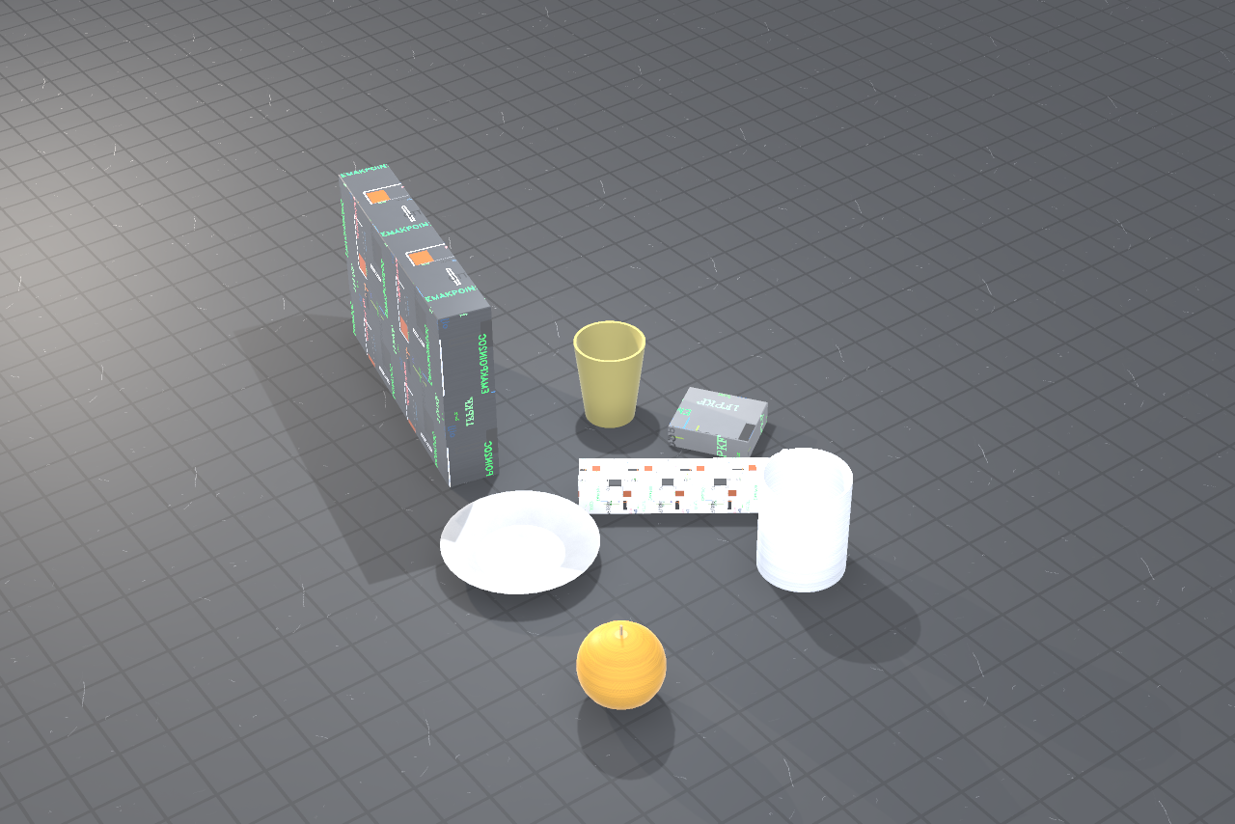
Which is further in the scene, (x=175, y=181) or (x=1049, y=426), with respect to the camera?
(x=175, y=181)

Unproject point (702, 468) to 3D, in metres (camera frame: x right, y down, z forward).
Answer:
(0.086, 0.057, 2.076)

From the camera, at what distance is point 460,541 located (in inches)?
79.70

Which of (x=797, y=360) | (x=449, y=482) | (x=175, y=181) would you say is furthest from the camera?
(x=175, y=181)

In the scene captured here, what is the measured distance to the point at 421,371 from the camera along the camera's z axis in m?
2.098

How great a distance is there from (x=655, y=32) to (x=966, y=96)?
462 millimetres

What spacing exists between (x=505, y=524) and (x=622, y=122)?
2.785ft

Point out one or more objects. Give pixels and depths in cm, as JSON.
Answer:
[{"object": "plate", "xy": [520, 542], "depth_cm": 203.5}]

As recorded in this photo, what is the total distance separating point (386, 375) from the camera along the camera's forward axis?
2.242 metres

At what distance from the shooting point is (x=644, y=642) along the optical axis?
182.4 cm

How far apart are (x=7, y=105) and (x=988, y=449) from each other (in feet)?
4.710

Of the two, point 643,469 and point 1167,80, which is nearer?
point 643,469

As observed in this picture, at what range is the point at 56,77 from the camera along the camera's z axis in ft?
9.324

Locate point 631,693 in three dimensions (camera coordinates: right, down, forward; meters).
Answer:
(0.012, 0.248, 1.814)

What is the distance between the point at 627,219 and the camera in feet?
8.314

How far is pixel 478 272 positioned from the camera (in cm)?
243.9

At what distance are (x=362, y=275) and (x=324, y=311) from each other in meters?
0.162

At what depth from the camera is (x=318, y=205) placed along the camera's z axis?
8.415 ft
